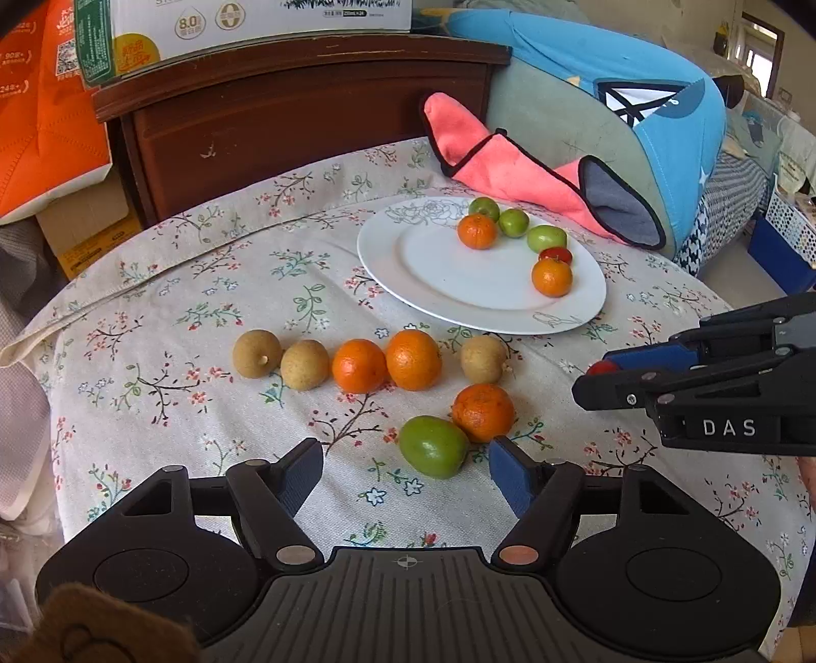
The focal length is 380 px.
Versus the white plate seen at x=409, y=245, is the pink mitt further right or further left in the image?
right
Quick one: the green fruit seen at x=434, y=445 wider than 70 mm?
no
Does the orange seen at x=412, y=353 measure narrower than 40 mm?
yes
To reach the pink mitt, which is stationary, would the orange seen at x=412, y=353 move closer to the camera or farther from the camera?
farther
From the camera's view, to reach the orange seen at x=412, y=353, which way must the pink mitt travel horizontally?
left
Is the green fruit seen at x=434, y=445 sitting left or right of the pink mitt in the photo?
left
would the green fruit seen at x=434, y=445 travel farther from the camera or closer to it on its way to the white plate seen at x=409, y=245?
farther
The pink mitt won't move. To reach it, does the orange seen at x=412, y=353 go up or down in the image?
up
